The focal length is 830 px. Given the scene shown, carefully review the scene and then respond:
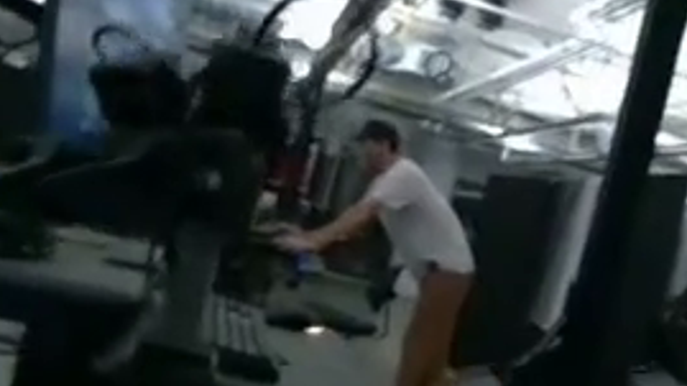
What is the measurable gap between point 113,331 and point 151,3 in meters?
0.554

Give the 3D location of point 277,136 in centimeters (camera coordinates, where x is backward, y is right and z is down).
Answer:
(-62.8, -4.5, -4.0)

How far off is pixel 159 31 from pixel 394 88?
3.777 meters

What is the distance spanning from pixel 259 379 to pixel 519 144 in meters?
4.155

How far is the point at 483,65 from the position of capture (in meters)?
5.053

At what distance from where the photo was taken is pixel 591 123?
4973 mm

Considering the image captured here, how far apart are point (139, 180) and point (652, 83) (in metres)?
0.554

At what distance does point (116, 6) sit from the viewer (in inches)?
46.59

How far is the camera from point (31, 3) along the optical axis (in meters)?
1.346

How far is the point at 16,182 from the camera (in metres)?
0.534

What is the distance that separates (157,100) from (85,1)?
0.562 metres

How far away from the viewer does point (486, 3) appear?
16.270 feet

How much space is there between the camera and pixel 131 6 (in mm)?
1250

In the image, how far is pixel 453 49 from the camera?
199.57 inches

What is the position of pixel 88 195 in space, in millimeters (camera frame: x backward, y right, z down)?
(-509, -143, 3)

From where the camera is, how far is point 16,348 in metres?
1.049

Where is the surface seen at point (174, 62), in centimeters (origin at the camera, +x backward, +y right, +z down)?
(-56.9, -10.5, -8.3)
